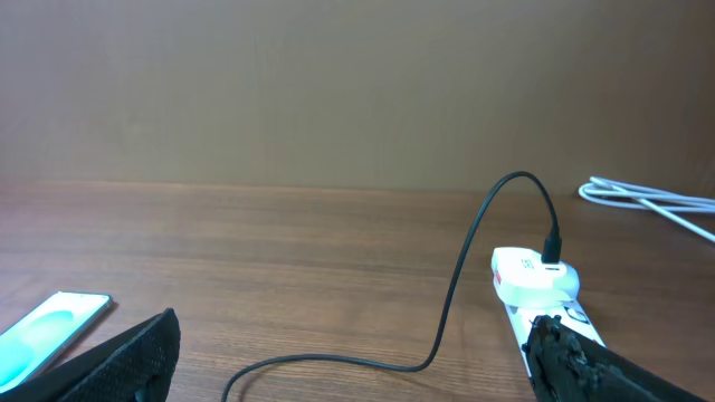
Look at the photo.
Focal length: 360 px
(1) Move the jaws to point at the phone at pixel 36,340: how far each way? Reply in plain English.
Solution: To aim the arm at the phone at pixel 36,340, jog it 29.4 cm left and 18.4 cm down.
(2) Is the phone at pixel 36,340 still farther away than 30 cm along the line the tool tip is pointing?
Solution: No
